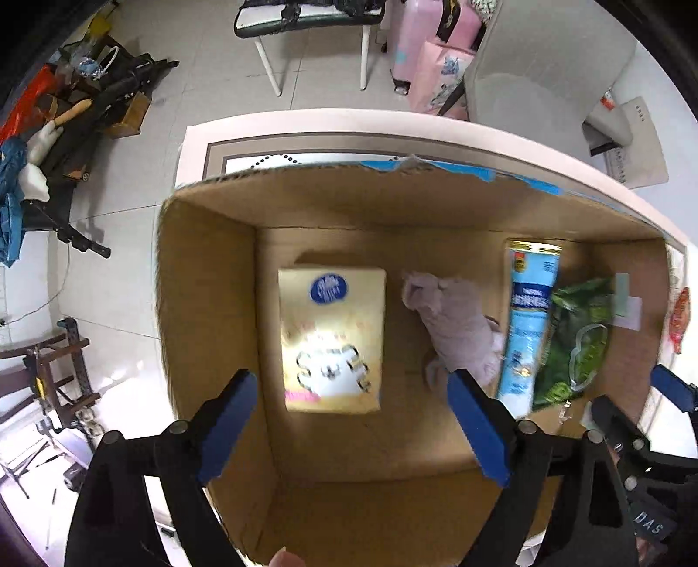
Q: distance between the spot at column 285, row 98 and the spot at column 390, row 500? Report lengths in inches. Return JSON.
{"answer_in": 47.3}
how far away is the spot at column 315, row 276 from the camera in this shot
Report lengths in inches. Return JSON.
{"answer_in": 5.8}
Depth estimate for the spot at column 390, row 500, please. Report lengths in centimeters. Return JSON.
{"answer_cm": 19.1}
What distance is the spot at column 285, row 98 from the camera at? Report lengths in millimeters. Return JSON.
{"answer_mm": 828}
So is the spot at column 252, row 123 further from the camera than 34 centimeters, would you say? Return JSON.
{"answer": false}
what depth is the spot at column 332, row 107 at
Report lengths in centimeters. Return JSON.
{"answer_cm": 83.6}
